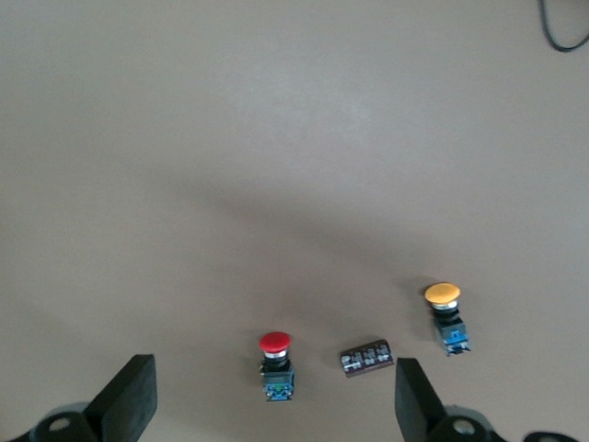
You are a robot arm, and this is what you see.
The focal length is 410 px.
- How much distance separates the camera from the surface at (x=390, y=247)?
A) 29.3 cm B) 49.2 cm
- B
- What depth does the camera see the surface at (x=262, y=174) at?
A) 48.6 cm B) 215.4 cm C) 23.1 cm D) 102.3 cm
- A
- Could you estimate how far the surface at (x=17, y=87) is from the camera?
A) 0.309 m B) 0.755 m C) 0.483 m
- C
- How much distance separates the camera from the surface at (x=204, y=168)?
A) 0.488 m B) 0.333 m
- A
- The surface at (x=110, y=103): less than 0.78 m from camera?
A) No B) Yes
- B
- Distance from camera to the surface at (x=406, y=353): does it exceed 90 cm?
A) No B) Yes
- A
